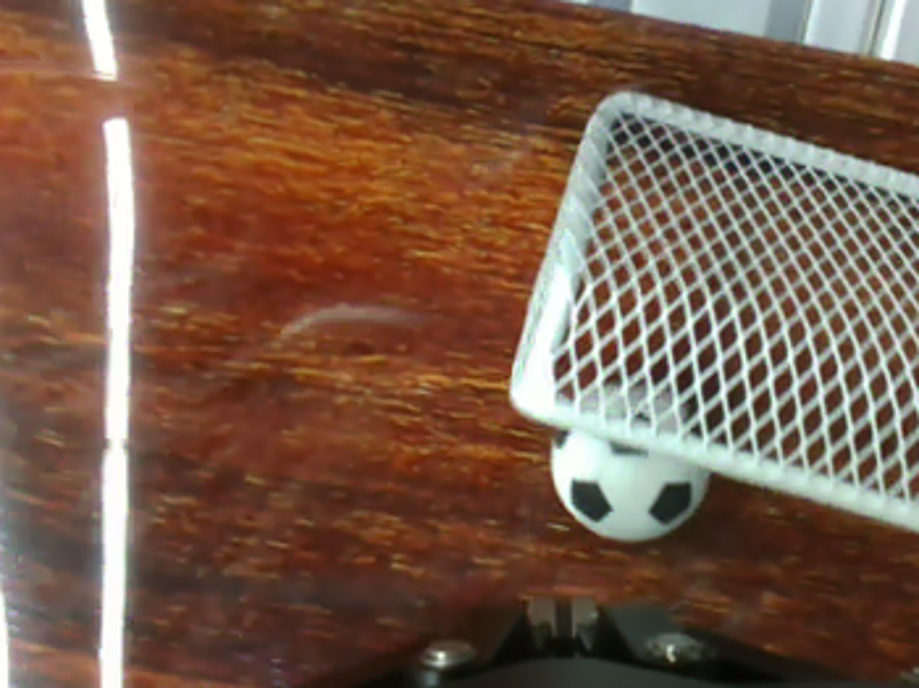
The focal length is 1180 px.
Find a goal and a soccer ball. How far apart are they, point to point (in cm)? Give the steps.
Goal: at (825, 329), depth ≈ 27.4 cm
Soccer ball: at (631, 484), depth ≈ 25.0 cm
Difference across the image ≈ 5.6 cm
Depth difference = 27.4 - 25.0 = 2.4 cm
Total distance = sqrt(difference across the image^2 + depth difference^2) = sqrt(5.6^2 + 2.4^2) = 6.1 cm
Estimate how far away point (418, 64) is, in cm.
26.8
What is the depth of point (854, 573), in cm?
29.0
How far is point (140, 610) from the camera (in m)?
0.290
